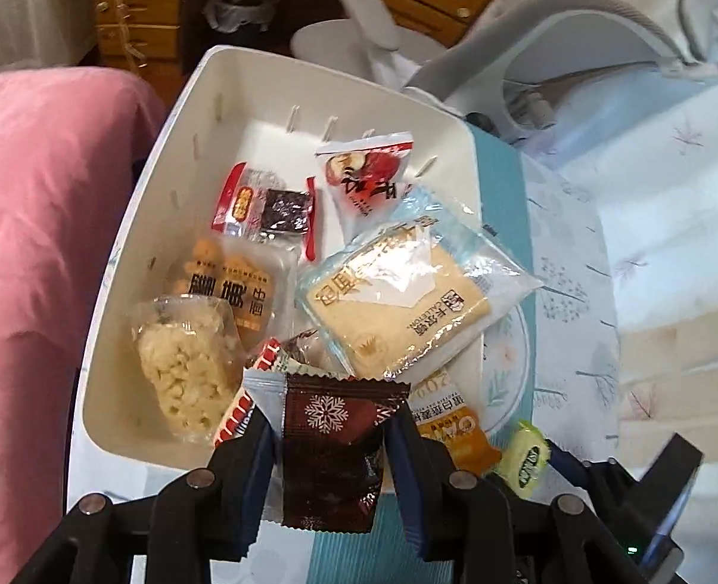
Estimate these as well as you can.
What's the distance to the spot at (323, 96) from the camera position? approximately 12.0in
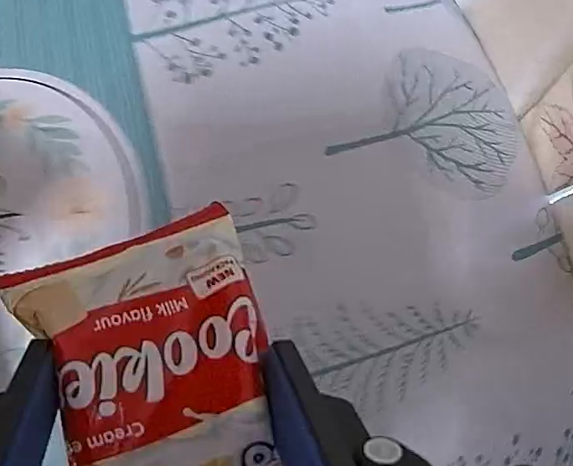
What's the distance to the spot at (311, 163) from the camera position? approximately 10.9in
